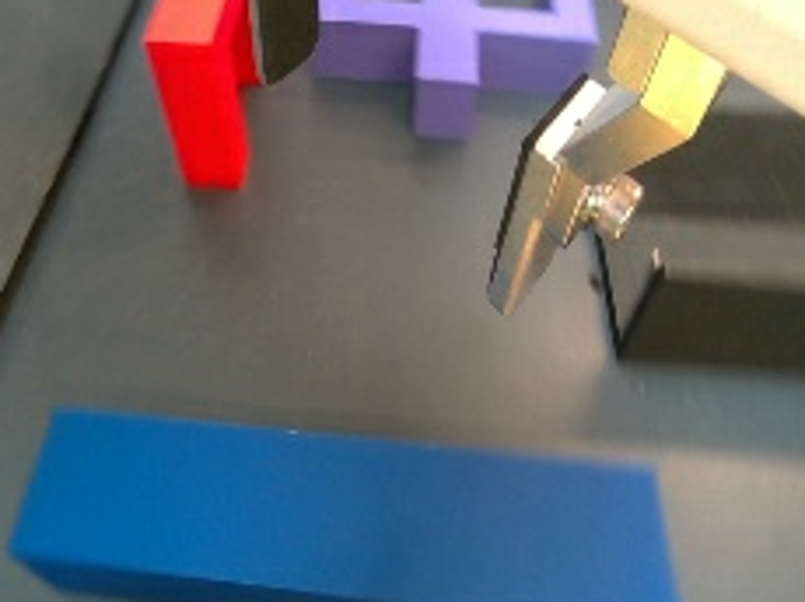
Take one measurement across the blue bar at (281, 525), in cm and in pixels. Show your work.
Physical span ≈ 19.8 cm
Edge pixels: (26, 499), (671, 565)
Apparent span = √((671 − 26)² + (565 − 499)²) = 648 px
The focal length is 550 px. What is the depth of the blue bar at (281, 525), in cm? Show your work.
Distance from the camera = focal length × physical span ÷ apparent span = 550 × 19.8 ÷ 648 = 16.8 cm
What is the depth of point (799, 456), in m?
0.209
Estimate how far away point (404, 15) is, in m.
0.297
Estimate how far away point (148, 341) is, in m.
0.242
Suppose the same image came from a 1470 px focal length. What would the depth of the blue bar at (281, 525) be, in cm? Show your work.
Distance from the camera = focal length × physical span ÷ apparent span = 1470 × 19.8 ÷ 648 = 44.9 cm
